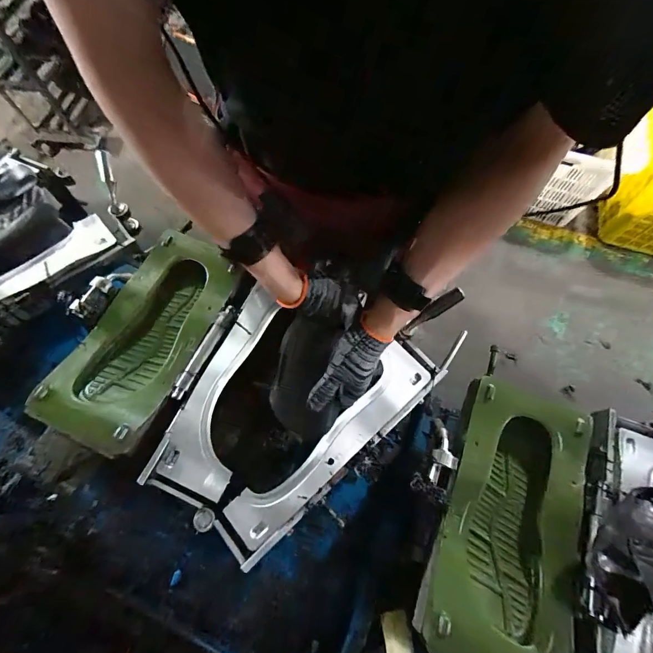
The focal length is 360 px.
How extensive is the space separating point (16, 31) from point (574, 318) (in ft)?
8.79

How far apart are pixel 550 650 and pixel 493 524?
137 millimetres

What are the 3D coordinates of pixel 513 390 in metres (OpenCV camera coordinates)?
(0.316, 0.109, 0.607)

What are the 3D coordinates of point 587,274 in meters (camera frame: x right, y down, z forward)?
(1.234, -0.248, 1.697)

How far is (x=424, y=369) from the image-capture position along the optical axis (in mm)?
572

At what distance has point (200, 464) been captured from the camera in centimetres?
49.9

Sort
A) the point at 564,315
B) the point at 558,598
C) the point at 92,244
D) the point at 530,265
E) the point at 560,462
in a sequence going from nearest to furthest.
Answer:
the point at 558,598 → the point at 560,462 → the point at 92,244 → the point at 564,315 → the point at 530,265

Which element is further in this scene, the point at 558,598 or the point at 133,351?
the point at 133,351

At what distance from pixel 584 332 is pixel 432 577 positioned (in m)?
1.56

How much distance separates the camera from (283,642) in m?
0.57

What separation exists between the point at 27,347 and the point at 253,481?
48.0 centimetres

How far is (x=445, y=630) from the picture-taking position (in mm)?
431

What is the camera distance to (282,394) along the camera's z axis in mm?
524

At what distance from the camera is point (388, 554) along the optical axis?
647 mm

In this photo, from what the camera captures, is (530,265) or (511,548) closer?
(511,548)

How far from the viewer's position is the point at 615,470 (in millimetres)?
527

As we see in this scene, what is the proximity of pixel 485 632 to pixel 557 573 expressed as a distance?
12.8 cm

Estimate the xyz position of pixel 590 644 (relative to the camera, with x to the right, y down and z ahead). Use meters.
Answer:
(0.330, 0.399, 0.456)

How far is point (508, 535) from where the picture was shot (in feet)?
1.71

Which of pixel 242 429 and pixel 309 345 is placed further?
pixel 242 429

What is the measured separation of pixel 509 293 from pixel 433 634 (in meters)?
1.72

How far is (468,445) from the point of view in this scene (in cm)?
54.3

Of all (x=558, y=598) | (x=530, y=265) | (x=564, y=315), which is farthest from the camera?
(x=530, y=265)
